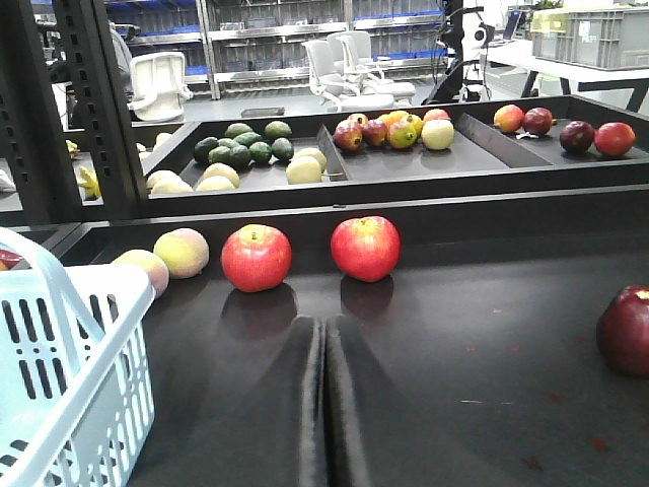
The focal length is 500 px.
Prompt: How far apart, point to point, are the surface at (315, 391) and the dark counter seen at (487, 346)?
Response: Estimated: 51.3 centimetres.

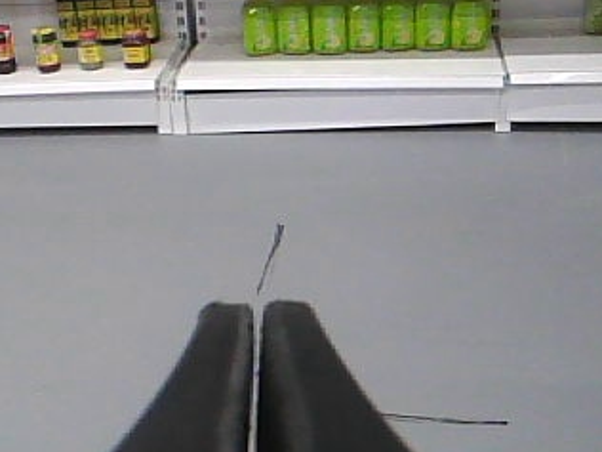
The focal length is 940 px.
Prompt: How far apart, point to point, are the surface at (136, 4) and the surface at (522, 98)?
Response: Estimated: 112.9 centimetres.

